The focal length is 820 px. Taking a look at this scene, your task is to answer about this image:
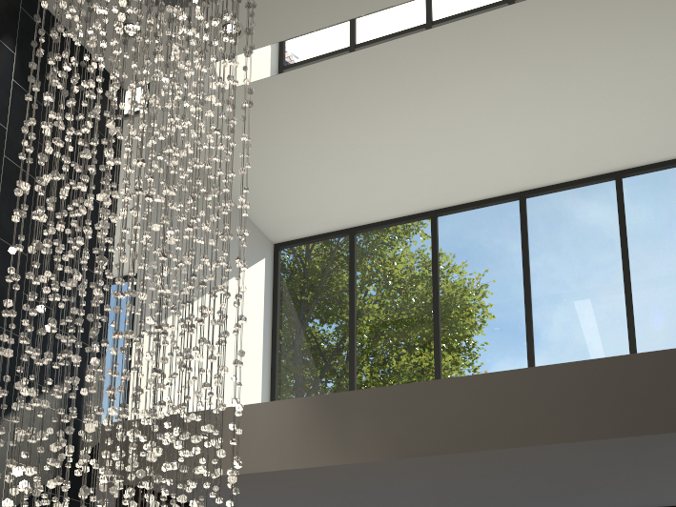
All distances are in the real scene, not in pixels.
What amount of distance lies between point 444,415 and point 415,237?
3.62 metres

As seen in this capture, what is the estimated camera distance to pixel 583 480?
5593 mm

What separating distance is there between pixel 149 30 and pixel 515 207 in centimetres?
439

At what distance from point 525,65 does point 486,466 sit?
3167mm

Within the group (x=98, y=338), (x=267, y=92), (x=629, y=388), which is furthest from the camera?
(x=267, y=92)

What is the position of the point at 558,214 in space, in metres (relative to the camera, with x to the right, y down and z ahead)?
(2.05, -0.33, 8.04)

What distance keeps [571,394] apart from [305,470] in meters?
1.79

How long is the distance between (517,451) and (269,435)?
1683 millimetres

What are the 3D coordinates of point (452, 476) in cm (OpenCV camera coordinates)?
(79, 149, 548)

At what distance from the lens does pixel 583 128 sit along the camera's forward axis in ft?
24.4

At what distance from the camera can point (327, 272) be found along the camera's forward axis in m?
8.76

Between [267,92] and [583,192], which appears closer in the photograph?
[267,92]

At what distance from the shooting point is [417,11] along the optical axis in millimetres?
6347

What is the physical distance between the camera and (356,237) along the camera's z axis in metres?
8.81

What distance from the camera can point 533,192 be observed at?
822 cm

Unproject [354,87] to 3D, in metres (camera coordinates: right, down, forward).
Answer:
(0.13, -1.25, 7.01)

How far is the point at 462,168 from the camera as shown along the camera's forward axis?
7.95 m

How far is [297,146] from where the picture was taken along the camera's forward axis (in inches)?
302

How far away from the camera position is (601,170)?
797 centimetres

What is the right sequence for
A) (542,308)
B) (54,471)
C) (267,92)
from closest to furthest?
(54,471)
(267,92)
(542,308)

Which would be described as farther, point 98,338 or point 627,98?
point 627,98

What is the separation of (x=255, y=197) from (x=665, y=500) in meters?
4.68

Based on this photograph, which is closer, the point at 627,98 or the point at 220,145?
the point at 220,145
